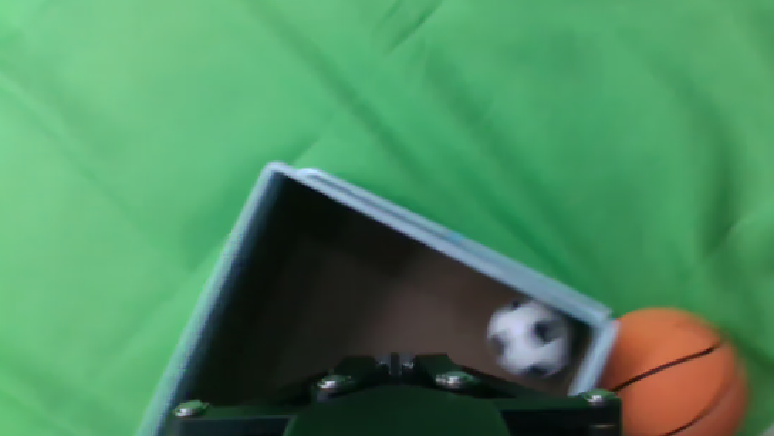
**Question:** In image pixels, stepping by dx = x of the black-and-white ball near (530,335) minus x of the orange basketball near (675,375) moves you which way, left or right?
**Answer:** Left.

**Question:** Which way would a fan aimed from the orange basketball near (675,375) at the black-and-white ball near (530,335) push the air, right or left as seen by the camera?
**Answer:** Left.

